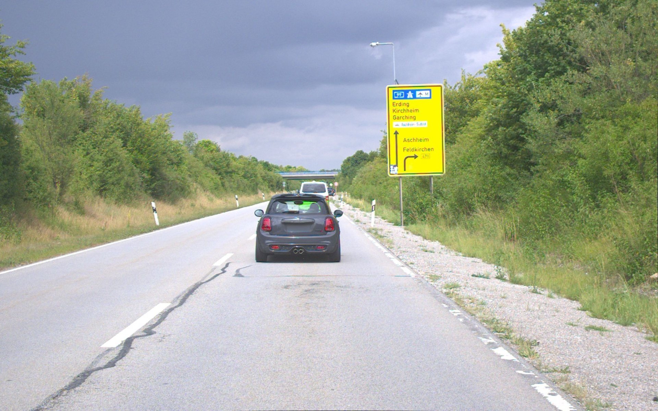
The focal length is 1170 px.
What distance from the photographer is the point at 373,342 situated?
1153 centimetres

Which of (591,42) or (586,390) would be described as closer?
(586,390)

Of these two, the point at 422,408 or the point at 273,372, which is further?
the point at 273,372

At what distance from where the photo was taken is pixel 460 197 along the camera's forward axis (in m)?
43.4

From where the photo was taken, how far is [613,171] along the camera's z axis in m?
25.6

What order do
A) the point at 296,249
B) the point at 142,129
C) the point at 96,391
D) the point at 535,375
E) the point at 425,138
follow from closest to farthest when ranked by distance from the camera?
the point at 96,391
the point at 535,375
the point at 296,249
the point at 425,138
the point at 142,129

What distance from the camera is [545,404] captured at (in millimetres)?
8322

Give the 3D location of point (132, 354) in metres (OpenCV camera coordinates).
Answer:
(-1.75, 1.37, 10.57)

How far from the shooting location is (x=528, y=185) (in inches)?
1380

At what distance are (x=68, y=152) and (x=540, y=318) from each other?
36461 mm

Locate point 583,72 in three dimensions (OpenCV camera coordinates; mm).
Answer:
(7337, -3670, 33555)

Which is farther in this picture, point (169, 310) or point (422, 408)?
point (169, 310)

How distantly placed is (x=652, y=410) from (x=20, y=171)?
32704 mm

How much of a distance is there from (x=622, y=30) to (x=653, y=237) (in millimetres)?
10621

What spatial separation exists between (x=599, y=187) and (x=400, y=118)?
22789mm

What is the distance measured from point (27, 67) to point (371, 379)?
2827 cm

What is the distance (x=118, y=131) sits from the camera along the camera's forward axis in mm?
61584

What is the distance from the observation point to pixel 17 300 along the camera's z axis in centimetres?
1558

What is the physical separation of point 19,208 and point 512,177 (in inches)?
617

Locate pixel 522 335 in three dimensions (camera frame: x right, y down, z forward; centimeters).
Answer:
(205, 140, 1232)

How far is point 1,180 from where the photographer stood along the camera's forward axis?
112 ft

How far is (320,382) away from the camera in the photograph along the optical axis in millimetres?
9124

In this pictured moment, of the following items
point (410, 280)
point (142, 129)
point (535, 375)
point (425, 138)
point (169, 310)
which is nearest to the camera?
point (535, 375)
